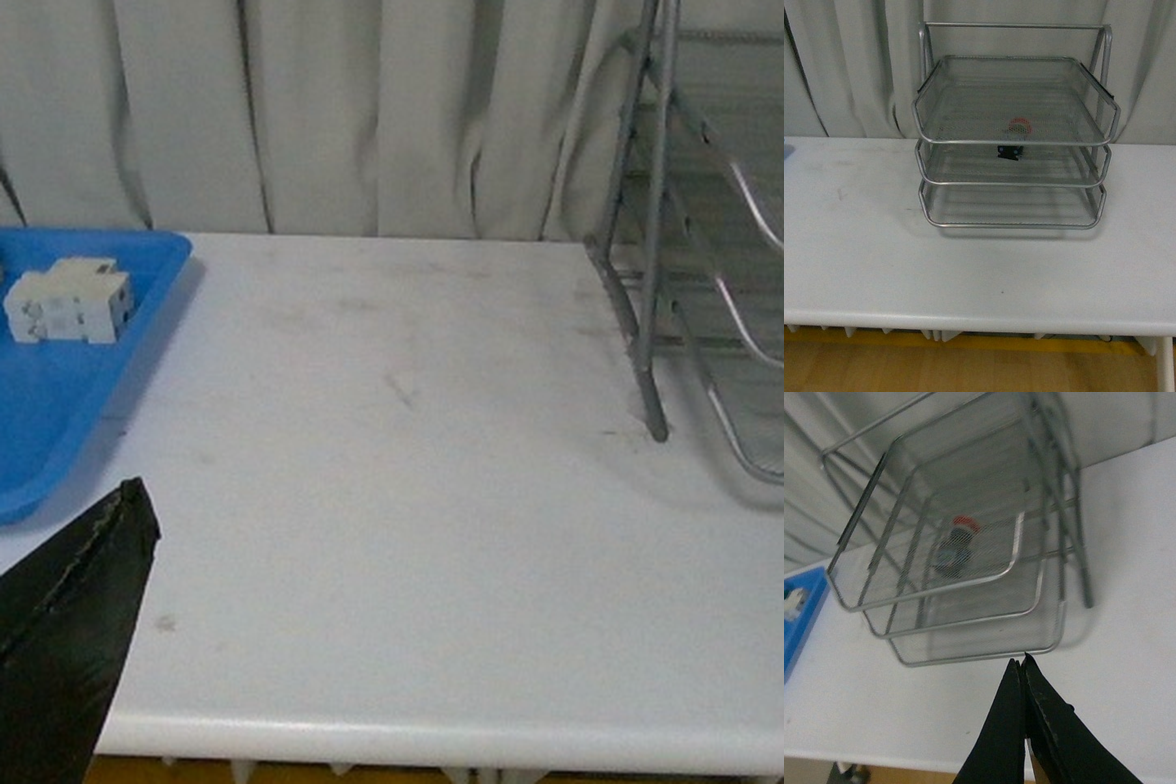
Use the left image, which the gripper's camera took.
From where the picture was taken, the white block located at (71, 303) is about 601 millimetres away.
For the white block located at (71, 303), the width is 87 millimetres.
